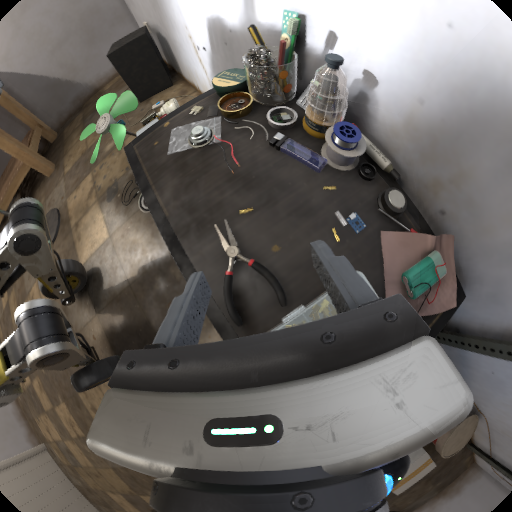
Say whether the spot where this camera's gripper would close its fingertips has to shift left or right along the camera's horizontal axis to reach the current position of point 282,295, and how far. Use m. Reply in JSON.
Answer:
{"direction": "right", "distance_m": 0.027}

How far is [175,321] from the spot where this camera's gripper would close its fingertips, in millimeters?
72

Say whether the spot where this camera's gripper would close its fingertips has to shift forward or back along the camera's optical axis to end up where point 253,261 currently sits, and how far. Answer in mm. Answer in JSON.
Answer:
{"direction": "forward", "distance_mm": 79}

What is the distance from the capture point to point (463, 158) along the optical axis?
0.411 feet

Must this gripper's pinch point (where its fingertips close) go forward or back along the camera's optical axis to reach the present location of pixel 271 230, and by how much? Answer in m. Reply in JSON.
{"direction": "forward", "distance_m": 0.091}

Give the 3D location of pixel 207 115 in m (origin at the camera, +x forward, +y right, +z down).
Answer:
(0.287, -0.081, -0.233)

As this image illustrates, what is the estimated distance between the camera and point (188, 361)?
0.198 feet

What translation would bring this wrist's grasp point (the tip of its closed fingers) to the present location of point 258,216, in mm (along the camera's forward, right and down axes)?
(96, 1, -57)

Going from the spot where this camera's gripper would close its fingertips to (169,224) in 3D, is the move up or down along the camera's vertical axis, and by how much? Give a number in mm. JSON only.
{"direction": "up", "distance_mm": 51}

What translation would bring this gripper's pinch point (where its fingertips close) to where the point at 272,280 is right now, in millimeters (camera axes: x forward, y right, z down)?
(72, 16, 17)

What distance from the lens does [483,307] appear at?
0.180 meters

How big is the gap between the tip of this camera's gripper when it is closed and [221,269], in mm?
100

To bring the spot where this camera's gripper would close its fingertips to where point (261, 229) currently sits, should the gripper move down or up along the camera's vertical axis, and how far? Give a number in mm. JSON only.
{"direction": "up", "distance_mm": 40}

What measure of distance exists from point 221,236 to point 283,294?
3.83 inches

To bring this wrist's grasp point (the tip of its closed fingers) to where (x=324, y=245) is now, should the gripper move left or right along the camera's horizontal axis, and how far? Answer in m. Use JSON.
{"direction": "right", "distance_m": 0.043}

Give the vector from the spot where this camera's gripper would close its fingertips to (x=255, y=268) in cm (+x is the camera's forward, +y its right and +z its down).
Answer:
(7.7, -0.2, 0.5)

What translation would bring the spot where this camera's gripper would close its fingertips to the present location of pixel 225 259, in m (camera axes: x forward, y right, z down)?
(0.092, -0.037, -0.005)

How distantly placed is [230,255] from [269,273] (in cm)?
4.8

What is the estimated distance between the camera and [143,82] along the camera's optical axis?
26.51 inches
